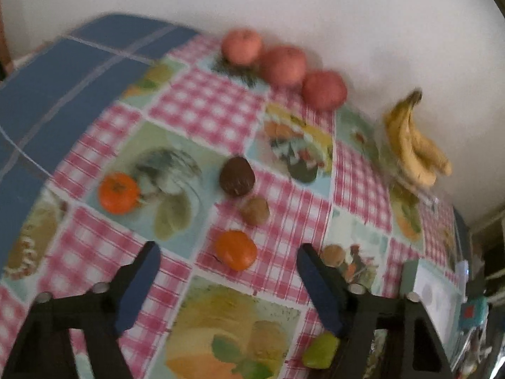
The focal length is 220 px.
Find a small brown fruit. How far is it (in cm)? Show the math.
Position in the image: (254, 213)
Opposite edges: (245, 222), (266, 201)
Span in the image = sqrt((266 - 245)**2 + (222 - 201)**2) = 30 px
True span ~ 2.7 cm
Depth = focal length * true span / span in the image = 220 * 2.7 / 30 = 19.8 cm
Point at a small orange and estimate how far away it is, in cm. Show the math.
Position in the image: (235, 249)
Opposite edges: (225, 264), (247, 235)
Span in the image = sqrt((247 - 225)**2 + (264 - 235)**2) = 36 px
True span ~ 2.9 cm
Depth = focal length * true span / span in the image = 220 * 2.9 / 36 = 17.7 cm
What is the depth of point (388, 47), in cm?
24.8
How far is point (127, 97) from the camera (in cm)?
23.7
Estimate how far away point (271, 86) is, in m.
0.32
